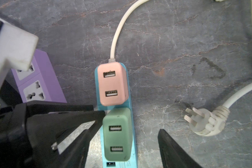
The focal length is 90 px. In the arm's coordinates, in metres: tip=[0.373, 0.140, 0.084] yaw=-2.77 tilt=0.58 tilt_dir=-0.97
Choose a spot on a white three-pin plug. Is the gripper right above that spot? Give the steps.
White three-pin plug: pixel (203, 122)
Going straight down, the gripper lands at: (122, 134)
Gap right in the picture ≈ 0.100 m
Gap up in the picture ≈ 0.002 m
Picture right, in the arm's axes = (cos(yaw), sin(yaw)) = (cos(-2.77), sin(-2.77)) = (-0.932, -0.363)
Picture up, in the arm's axes = (-sin(yaw), cos(yaw)) = (0.363, -0.932)
Move = gap right × picture right + gap up × picture up = 0.100 × (-0.932, -0.363) + 0.002 × (0.363, -0.932) = (-0.092, -0.038) m
Goal = tip + move = (0.373, 0.140) + (-0.092, -0.038) = (0.281, 0.102) m
Length of the move = √((-0.092)² + (-0.038)²) = 0.100 m
Lined up (within 0.02 m)? 0.100 ≥ 0.02, so no
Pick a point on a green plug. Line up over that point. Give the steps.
Green plug: pixel (117, 135)
Going straight down, the gripper lands at: (122, 134)
Gap right in the picture ≈ -0.004 m
Gap up in the picture ≈ 0.003 m
Picture right, in the arm's axes = (cos(yaw), sin(yaw)) = (cos(-2.77), sin(-2.77)) = (-0.932, -0.363)
Picture up, in the arm's axes = (-sin(yaw), cos(yaw)) = (0.363, -0.932)
Move = gap right × picture right + gap up × picture up = -0.004 × (-0.932, -0.363) + 0.003 × (0.363, -0.932) = (0.005, -0.001) m
Goal = tip + move = (0.373, 0.140) + (0.005, -0.001) = (0.378, 0.139) m
Length of the move = √(0.005² + (-0.001)²) = 0.005 m
Lined up before the move (within 0.02 m)? 0.005 < 0.02, so yes
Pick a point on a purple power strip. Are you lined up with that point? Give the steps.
Purple power strip: pixel (37, 81)
Going straight down, the gripper lands at: (122, 134)
Gap right in the picture ≈ -0.149 m
Gap up in the picture ≈ 0.057 m
Picture right, in the arm's axes = (cos(yaw), sin(yaw)) = (cos(-2.77), sin(-2.77)) = (-0.932, -0.363)
Picture up, in the arm's axes = (-sin(yaw), cos(yaw)) = (0.363, -0.932)
Move = gap right × picture right + gap up × picture up = -0.149 × (-0.932, -0.363) + 0.057 × (0.363, -0.932) = (0.160, 0.001) m
Goal = tip + move = (0.373, 0.140) + (0.160, 0.001) = (0.533, 0.141) m
Length of the move = √(0.160² + 0.001²) = 0.160 m
Lined up (within 0.02 m)? 0.160 ≥ 0.02, so no
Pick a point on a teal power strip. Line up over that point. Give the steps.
Teal power strip: pixel (129, 104)
Going straight down, the gripper lands at: (122, 134)
Gap right in the picture ≈ 0.004 m
Gap up in the picture ≈ 0.023 m
Picture right, in the arm's axes = (cos(yaw), sin(yaw)) = (cos(-2.77), sin(-2.77)) = (-0.932, -0.363)
Picture up, in the arm's axes = (-sin(yaw), cos(yaw)) = (0.363, -0.932)
Move = gap right × picture right + gap up × picture up = 0.004 × (-0.932, -0.363) + 0.023 × (0.363, -0.932) = (0.005, -0.023) m
Goal = tip + move = (0.373, 0.140) + (0.005, -0.023) = (0.378, 0.117) m
Length of the move = √(0.005² + (-0.023)²) = 0.024 m
Lined up before the move (within 0.02 m)? 0.024 ≥ 0.02, so no
